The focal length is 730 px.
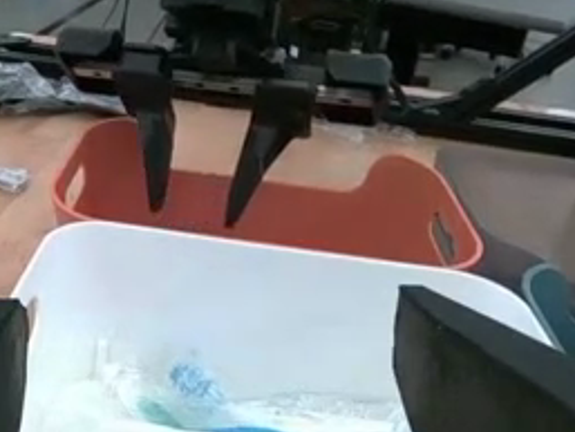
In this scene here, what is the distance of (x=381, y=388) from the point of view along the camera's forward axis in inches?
13.30

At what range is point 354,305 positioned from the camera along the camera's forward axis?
31.8cm

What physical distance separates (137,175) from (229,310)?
0.16m

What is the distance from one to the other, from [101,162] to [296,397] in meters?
0.18

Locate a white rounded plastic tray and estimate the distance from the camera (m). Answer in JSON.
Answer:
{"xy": [316, 301], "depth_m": 0.316}

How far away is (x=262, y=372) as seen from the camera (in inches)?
13.10

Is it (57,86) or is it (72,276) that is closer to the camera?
(72,276)

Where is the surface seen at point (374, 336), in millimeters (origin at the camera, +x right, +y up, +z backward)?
(35, -51, -324)

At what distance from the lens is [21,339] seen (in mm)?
94

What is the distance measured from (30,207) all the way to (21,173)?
4.6 centimetres

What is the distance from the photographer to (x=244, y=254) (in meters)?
0.30

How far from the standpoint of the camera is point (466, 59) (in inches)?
43.84

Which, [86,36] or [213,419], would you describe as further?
[86,36]

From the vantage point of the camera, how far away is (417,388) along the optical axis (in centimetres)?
10.4

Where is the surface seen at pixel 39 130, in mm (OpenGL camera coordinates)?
(-211, 72, -589)

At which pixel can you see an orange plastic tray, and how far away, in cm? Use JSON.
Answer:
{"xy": [406, 207], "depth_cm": 44.3}

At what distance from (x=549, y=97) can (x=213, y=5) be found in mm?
537

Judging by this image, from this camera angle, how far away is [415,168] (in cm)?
43.8

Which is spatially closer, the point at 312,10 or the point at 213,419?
the point at 213,419
